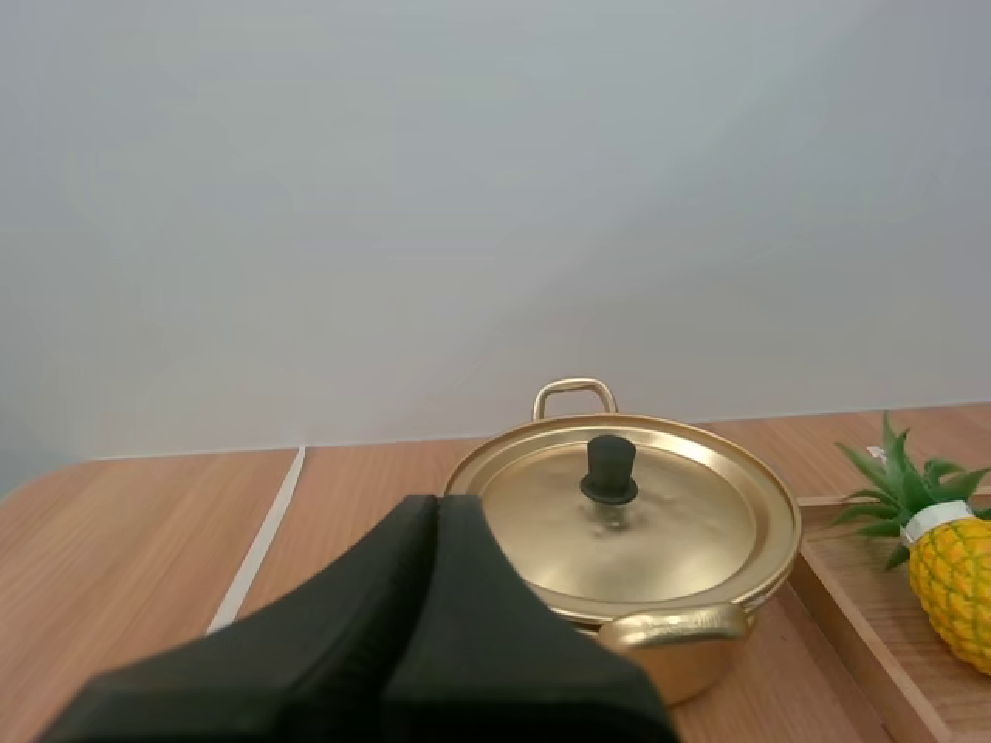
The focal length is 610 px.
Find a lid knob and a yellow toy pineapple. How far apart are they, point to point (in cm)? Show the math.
Lid knob: at (607, 483), depth ≈ 28.5 cm
Yellow toy pineapple: at (917, 506), depth ≈ 30.8 cm
Offset across the image ≈ 16.5 cm
Depth offset = 30.8 - 28.5 = 2.3 cm
Total distance = sqrt(offset across the image^2 + depth offset^2) = sqrt(16.5^2 + 2.3^2) = 16.7 cm
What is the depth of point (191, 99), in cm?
39.9
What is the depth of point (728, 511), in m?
0.283
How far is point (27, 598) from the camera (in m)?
0.351
